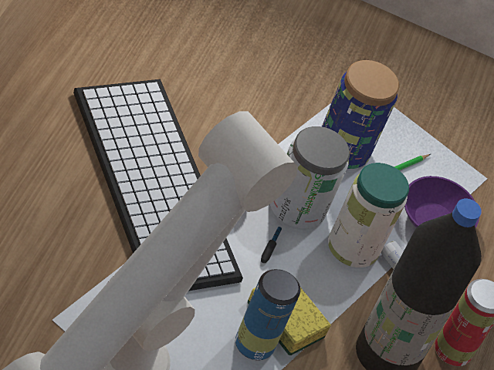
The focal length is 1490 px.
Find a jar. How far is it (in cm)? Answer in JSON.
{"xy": [363, 108], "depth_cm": 204.9}
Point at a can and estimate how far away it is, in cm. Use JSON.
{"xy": [467, 324], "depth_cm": 190.4}
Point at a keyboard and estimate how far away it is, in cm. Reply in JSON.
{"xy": [146, 163], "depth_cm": 204.8}
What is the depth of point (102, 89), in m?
2.114
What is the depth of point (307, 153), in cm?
197.1
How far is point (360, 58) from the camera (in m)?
2.308
